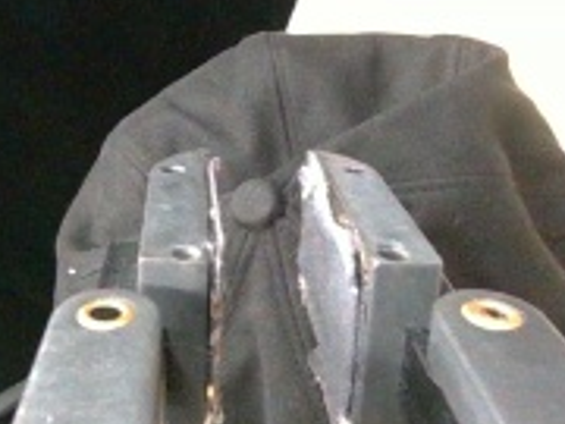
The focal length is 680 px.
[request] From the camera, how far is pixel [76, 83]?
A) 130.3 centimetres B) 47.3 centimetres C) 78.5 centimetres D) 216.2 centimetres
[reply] A
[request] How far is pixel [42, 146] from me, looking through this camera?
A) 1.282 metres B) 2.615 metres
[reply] A
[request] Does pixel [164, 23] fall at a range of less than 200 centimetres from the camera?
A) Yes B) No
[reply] A
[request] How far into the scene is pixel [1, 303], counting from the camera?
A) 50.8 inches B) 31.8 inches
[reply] A
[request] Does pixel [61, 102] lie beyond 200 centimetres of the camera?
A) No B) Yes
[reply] A
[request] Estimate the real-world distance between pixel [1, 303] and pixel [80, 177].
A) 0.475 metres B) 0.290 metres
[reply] B
